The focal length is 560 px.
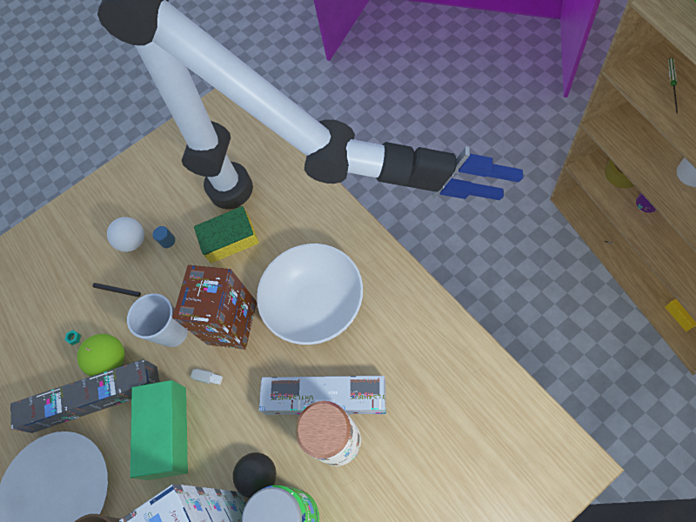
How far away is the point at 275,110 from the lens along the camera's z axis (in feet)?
2.233

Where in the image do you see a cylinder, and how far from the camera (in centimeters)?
(163, 237), 89.8 centimeters

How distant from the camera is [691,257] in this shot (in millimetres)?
1538

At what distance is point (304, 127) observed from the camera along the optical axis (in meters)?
0.704

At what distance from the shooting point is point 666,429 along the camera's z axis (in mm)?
1562

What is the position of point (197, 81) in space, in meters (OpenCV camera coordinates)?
(-0.624, -0.746, 2.323)

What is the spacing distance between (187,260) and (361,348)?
0.324m

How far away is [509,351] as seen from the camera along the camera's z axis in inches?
67.18

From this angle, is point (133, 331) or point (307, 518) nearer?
point (307, 518)

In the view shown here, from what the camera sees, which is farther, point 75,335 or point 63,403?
point 75,335

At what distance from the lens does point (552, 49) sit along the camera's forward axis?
2158 millimetres

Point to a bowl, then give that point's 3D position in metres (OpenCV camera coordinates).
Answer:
[310, 294], at (-0.058, 0.051, 0.855)

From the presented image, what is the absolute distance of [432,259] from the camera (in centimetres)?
186.2

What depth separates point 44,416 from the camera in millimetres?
784

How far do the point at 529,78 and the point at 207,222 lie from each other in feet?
5.408

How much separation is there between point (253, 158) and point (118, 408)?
45.9 cm

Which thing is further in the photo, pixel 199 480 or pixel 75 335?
pixel 75 335

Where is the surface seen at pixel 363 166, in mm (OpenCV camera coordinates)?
(20, -126, 743)

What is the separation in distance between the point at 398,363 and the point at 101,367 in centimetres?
42.6
